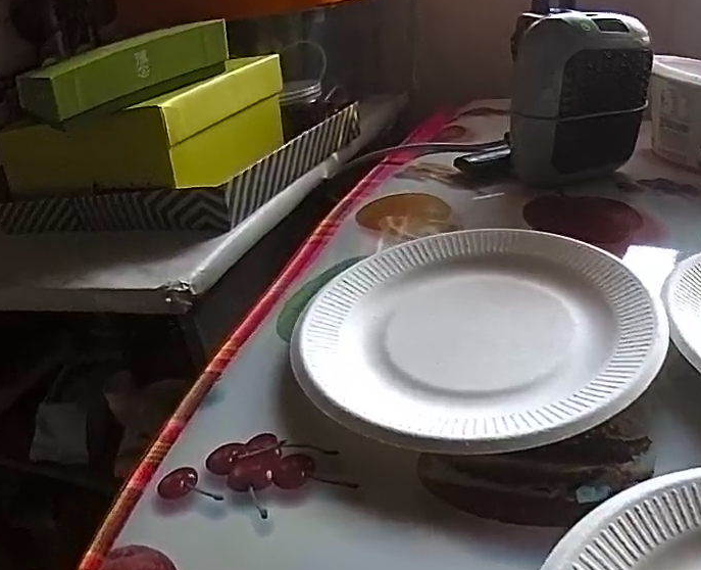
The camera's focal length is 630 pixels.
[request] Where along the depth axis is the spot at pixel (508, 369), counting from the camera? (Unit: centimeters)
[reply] 27
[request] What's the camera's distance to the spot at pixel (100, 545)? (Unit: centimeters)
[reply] 23
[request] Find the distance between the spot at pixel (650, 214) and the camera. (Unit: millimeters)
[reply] 411
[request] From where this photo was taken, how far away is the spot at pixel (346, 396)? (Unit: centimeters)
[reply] 26
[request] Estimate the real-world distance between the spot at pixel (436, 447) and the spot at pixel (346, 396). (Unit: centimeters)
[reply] 5
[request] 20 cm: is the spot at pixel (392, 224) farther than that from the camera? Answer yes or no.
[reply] Yes
